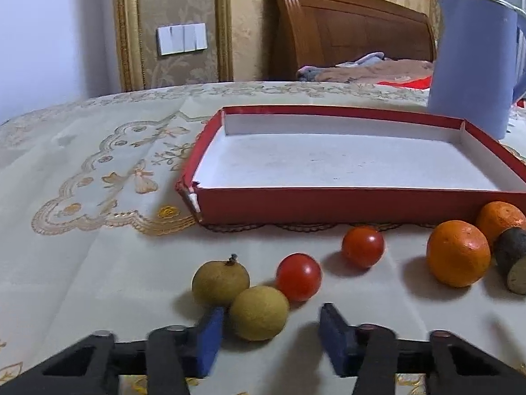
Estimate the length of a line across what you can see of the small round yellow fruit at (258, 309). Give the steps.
Actual size ≈ 2.6 cm
Opposite edges: (258, 285), (258, 340)
Size in pixels = 340 - 285 = 55 px
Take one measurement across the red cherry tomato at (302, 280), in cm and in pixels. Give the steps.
Actual size ≈ 2.5 cm
Opposite edges: (282, 261), (316, 293)
Size in pixels = √((316 - 282)² + (293 - 261)²) = 47 px
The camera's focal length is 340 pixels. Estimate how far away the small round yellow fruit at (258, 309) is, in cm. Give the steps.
Depth = focal length × actual size / size in pixels = 340 × 2.6 / 55 = 16.1 cm
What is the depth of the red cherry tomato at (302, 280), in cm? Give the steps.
Depth = focal length × actual size / size in pixels = 340 × 2.5 / 47 = 18.1 cm
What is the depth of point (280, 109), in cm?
37.4
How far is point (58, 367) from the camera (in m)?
0.07
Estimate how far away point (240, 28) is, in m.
1.07
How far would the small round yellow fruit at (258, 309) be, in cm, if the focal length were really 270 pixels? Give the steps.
Depth = focal length × actual size / size in pixels = 270 × 2.6 / 55 = 12.8 cm
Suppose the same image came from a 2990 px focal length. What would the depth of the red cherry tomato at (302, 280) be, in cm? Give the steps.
Depth = focal length × actual size / size in pixels = 2990 × 2.5 / 47 = 159.0 cm
